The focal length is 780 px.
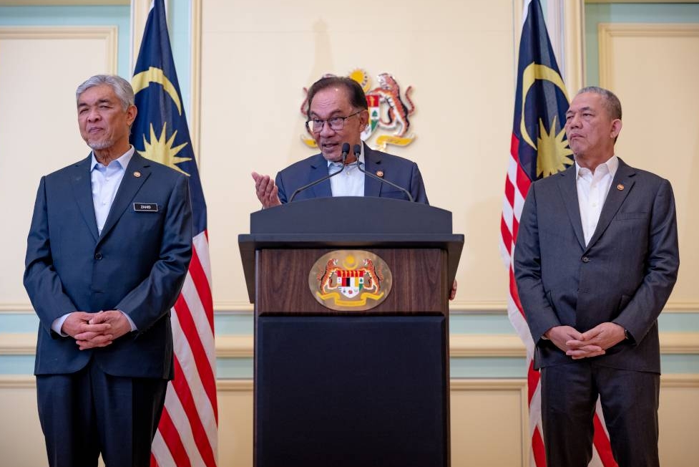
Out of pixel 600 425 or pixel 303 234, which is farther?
pixel 600 425

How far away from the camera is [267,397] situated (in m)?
1.77

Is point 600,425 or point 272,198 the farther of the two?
point 600,425

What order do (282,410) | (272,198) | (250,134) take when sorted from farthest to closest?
(250,134), (272,198), (282,410)

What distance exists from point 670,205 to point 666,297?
0.34 meters

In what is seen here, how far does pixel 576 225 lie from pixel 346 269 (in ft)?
4.28

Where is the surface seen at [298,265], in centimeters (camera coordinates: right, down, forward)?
(-12, 7, 179)

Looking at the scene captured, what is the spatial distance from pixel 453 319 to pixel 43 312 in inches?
88.1

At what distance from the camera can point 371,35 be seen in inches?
166

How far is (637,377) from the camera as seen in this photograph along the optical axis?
8.68 feet

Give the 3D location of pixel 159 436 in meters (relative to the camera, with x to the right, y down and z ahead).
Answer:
(-0.84, 0.90, 3.48)

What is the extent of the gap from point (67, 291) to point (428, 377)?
129 centimetres

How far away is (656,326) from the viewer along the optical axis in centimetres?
275

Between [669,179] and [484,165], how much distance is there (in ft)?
3.37

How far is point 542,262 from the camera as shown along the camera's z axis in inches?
112

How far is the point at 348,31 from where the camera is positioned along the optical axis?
422cm

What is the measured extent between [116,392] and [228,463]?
174 centimetres

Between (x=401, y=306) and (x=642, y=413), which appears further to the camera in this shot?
(x=642, y=413)

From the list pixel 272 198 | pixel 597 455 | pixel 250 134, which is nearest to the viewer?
pixel 272 198

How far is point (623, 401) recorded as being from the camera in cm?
263

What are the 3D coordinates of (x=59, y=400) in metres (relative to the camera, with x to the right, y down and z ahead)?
(-0.88, 0.51, 2.38)

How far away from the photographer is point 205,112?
417 centimetres

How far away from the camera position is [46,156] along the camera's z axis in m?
4.41
